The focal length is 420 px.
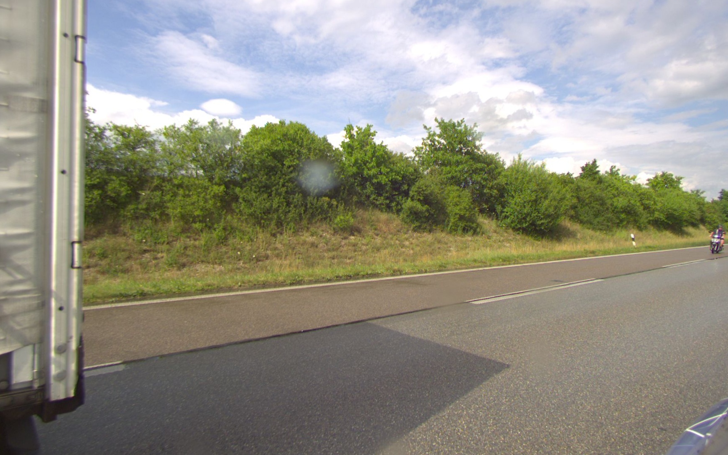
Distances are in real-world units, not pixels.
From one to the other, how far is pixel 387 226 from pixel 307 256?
641cm

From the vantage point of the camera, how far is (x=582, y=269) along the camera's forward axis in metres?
13.9

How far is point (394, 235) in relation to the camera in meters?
21.6

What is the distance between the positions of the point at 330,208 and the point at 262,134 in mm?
4713

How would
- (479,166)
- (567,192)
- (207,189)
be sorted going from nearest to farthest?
(207,189), (479,166), (567,192)

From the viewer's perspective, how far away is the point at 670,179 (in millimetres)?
59360

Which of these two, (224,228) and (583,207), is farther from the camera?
(583,207)

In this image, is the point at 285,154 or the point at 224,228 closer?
the point at 224,228

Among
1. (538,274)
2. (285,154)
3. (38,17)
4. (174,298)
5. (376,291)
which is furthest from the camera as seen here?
(285,154)

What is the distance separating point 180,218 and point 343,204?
7.57 meters

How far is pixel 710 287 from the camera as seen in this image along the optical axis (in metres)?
10.1

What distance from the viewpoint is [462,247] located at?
23.1 meters

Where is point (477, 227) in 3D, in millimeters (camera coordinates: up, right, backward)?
(-3, 7180, -26655)

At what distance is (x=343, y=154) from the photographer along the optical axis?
70.9 ft

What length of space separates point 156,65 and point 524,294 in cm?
873

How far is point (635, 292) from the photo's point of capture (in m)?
9.26

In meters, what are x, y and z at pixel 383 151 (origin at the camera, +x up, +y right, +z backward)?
(3.96, 1.02, -22.63)

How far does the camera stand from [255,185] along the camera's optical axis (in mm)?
18492

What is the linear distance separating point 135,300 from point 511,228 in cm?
2583

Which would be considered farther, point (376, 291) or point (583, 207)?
point (583, 207)

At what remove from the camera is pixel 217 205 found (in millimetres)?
17391

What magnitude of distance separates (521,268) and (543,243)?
16706mm

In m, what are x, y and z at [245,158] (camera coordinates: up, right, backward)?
(2.85, -5.11, -17.92)
